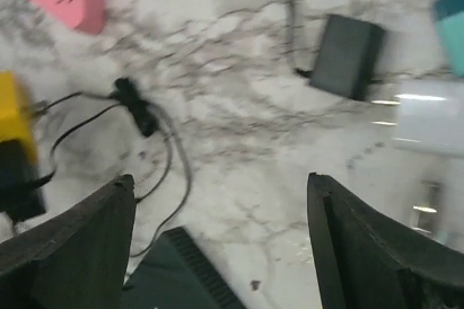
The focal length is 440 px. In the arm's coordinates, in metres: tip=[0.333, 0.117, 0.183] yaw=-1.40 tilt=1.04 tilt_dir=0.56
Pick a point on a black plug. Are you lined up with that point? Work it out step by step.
Black plug: at (125, 94)
Where the gripper would land if lowered vertically: (373, 165)
Gap right in the picture ≈ -0.213 m
Gap up in the picture ≈ 0.063 m
Picture right, in the arm's axes = (cos(yaw), sin(yaw)) = (cos(-1.40), sin(-1.40)) = (0.170, -0.985)
Picture up, in the arm's axes = (-sin(yaw), cos(yaw)) = (0.985, 0.170)
Move = gap right · picture right + gap up · picture up = -0.213 · (0.170, -0.985) + 0.063 · (0.985, 0.170) = (0.026, 0.221) m
Target = tip + move = (0.333, 0.117) + (0.026, 0.221) = (0.359, 0.338) m
Length of the move = √(0.026² + 0.221²) = 0.223 m
Lined up (within 0.02 m)? 0.223 ≥ 0.02, so no
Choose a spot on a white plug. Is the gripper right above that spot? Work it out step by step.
White plug: at (438, 112)
Where the gripper would land if lowered vertically: (373, 165)
Gap right in the picture ≈ 0.046 m
Gap up in the picture ≈ 0.030 m
Picture right, in the arm's axes = (cos(yaw), sin(yaw)) = (cos(-1.40), sin(-1.40)) = (0.170, -0.985)
Picture up, in the arm's axes = (-sin(yaw), cos(yaw)) = (0.985, 0.170)
Move = gap right · picture right + gap up · picture up = 0.046 · (0.170, -0.985) + 0.030 · (0.985, 0.170) = (0.037, -0.040) m
Target = tip + move = (0.333, 0.117) + (0.037, -0.040) = (0.370, 0.077) m
Length of the move = √(0.037² + (-0.040)²) = 0.054 m
Lined up (within 0.02 m)? 0.054 ≥ 0.02, so no
